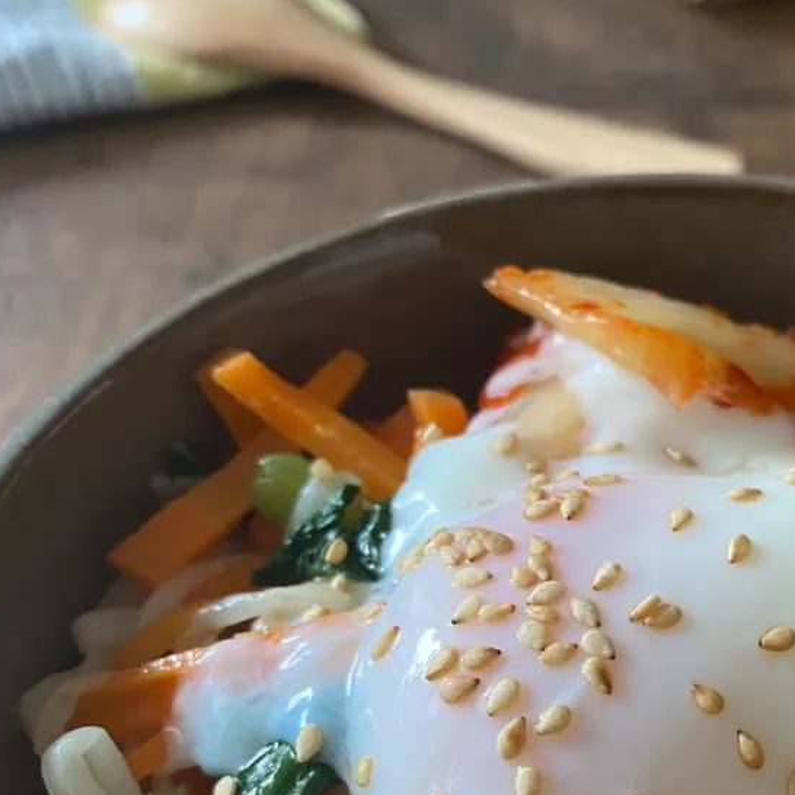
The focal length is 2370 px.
The depth of the wooden spoon handle is 43.0cm.
Straight-line distance, the wooden spoon at x=360, y=69 to the wooden spoon handle at x=530, y=128: 3.7cm.
The spot at x=466, y=300 has a depth from the camera of 33.3cm.
The segment joining the poached egg at x=635, y=654 and the spot at x=738, y=117 has a length of 20.2cm.
From the viewpoint of this photo, the wooden spoon is 44.2cm away.
The range from the camera to the spot at x=738, y=117 is 44.9cm.
